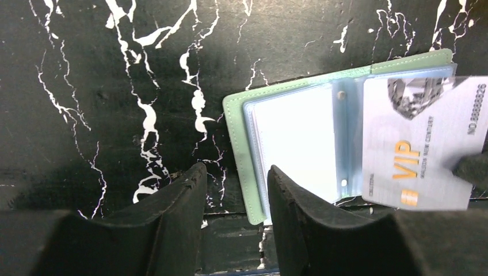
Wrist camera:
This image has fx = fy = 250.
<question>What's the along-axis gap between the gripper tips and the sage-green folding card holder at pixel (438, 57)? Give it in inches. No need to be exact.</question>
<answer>3 in</answer>
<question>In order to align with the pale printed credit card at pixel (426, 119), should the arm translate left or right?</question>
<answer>right</answer>
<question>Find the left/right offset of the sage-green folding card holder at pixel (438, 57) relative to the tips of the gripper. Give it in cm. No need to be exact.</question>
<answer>14 cm right</answer>
